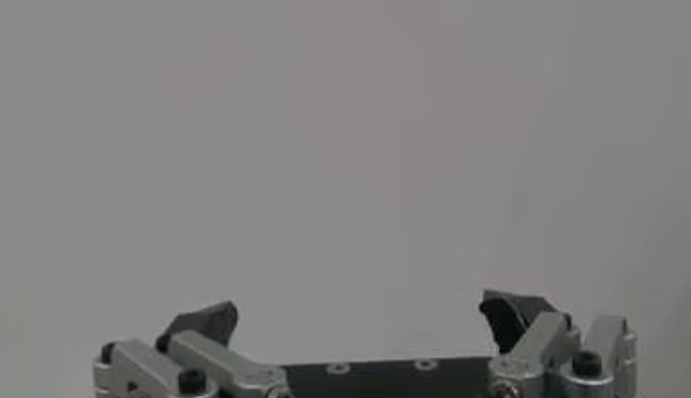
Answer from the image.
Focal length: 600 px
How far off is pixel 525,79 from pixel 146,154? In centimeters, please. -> 33.2
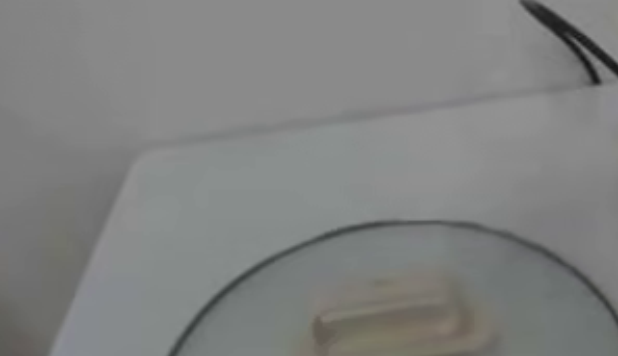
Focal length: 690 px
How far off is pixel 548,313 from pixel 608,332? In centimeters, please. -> 3.7
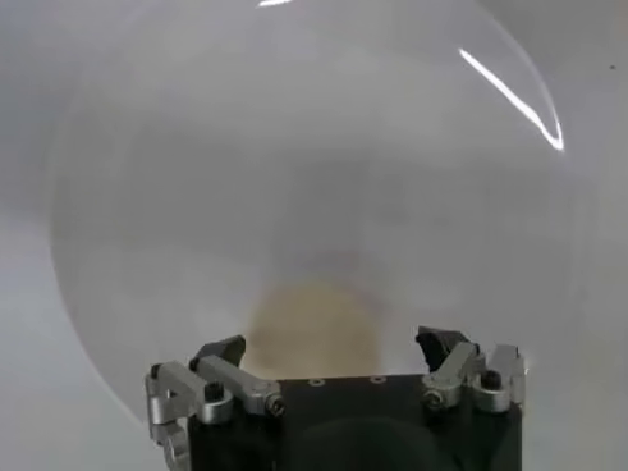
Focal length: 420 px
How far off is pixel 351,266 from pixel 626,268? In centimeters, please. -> 19.2
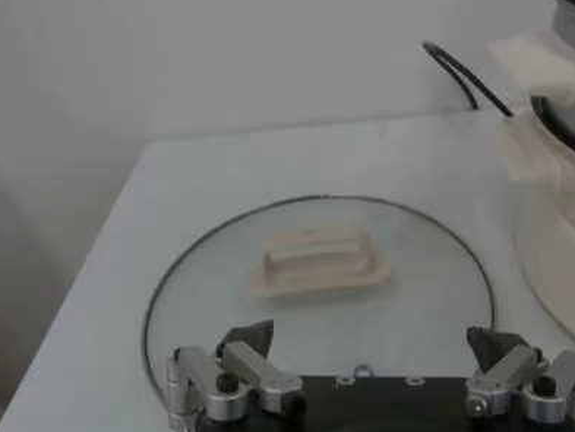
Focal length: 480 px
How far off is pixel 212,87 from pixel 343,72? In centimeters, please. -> 16.2
